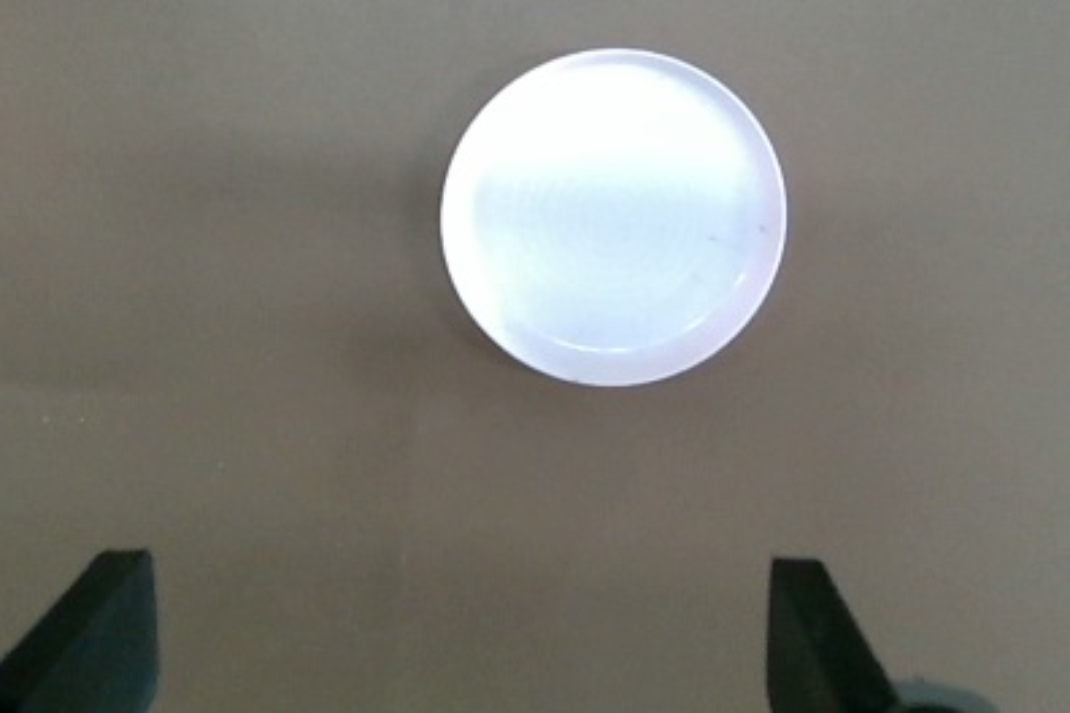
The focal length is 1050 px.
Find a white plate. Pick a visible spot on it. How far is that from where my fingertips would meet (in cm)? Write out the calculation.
Where the fingertips would meet: pixel (472, 582), depth ≈ 16.4 cm
White plate: pixel (617, 198), depth ≈ 57.4 cm
Forward = object depth - fingertip depth = 57.4 - 16.4 = 41.0 cm
Right of the fingertips ≈ 5.2 cm
Down from the fingertips ≈ -6.2 cm
Distance = √(forward² + right² + down²) = √(41.0² + 5.2² + (-6.2)²) = 41.8 cm
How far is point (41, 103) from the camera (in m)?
0.564
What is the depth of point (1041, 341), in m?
0.597
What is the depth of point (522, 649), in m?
0.631
